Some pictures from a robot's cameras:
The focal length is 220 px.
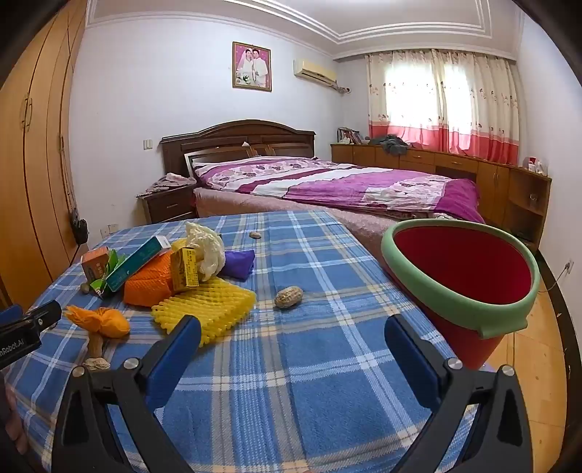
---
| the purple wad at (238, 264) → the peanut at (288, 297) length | 8 cm |
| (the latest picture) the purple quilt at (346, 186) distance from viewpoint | 93 cm |
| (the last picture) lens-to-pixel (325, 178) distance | 144 cm |
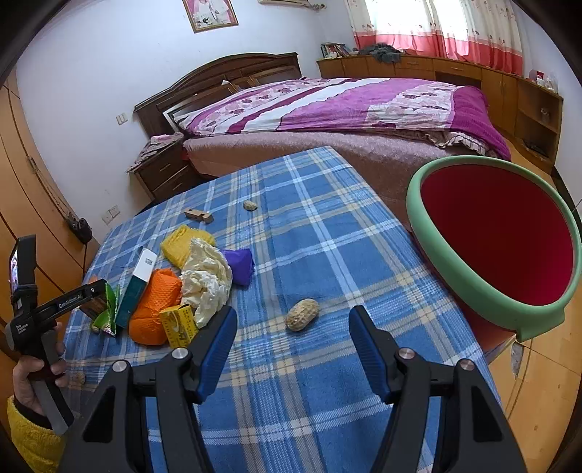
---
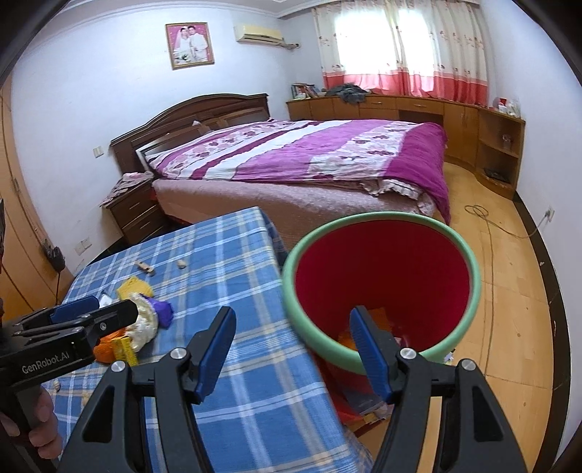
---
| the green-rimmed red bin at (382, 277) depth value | 39 cm |
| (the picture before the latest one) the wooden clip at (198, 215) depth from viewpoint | 32 cm |
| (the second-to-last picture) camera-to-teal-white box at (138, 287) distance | 18 cm |
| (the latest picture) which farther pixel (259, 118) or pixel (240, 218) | pixel (259, 118) |
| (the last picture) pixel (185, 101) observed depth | 171 cm |
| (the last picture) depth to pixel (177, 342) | 24 cm |
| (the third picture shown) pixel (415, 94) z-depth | 204 cm |
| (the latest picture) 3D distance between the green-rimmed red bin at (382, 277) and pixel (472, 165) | 254 cm |
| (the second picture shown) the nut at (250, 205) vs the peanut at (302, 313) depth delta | 14 cm |
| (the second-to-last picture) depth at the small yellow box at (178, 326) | 16 cm |
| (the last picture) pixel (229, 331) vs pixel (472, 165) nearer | pixel (229, 331) |
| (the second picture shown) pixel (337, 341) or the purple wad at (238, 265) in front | pixel (337, 341) |
